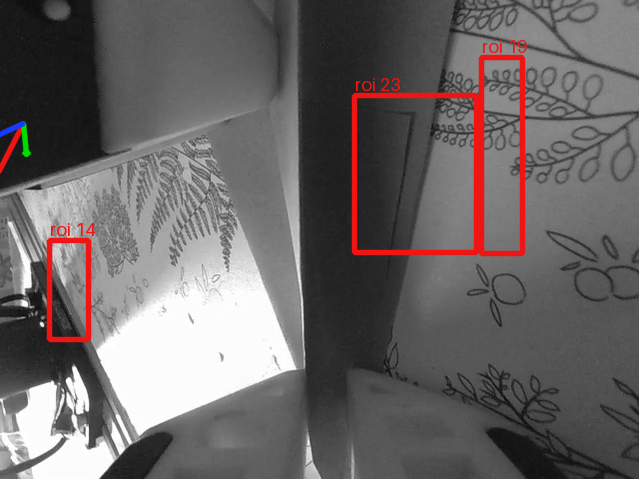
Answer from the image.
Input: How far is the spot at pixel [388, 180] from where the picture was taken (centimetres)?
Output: 7.9
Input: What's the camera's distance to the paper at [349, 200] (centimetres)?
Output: 8.3
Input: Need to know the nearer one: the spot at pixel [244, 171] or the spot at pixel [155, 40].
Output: spot at pixel [155, 40]
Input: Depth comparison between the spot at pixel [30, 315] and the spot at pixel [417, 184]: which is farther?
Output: spot at pixel [30, 315]
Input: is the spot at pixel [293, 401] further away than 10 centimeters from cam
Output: nope
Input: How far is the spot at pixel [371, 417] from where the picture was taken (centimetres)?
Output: 6.7
